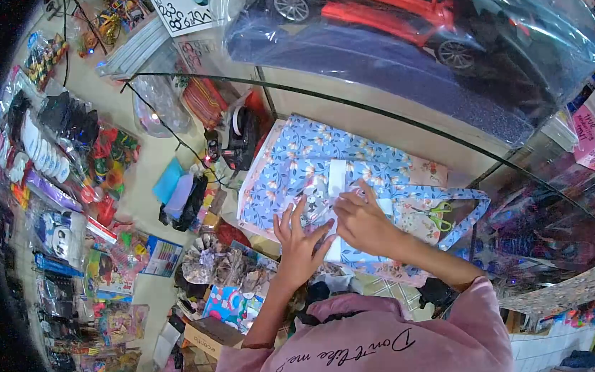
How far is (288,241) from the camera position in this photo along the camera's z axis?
1.224ft

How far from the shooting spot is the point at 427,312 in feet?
3.659

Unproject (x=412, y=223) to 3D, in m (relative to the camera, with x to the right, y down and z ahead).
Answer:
(0.274, 0.094, 0.473)

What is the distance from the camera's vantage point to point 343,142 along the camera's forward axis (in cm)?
56.7

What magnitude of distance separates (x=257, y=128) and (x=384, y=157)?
35.4 cm

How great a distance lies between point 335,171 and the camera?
1.488 ft

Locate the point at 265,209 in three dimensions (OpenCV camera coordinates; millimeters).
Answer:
(-81, 59, 543)

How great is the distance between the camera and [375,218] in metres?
0.328

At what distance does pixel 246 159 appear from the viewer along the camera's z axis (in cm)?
57.5

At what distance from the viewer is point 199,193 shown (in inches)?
41.41

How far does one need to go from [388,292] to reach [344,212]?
120.9 cm

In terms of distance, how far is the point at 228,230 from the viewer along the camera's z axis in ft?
4.381

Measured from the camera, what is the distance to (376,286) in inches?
50.45

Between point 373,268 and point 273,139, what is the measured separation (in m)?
0.427

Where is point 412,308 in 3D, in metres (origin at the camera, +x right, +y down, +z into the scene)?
(0.758, 0.862, 1.182)

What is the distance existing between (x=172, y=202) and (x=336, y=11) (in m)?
1.167
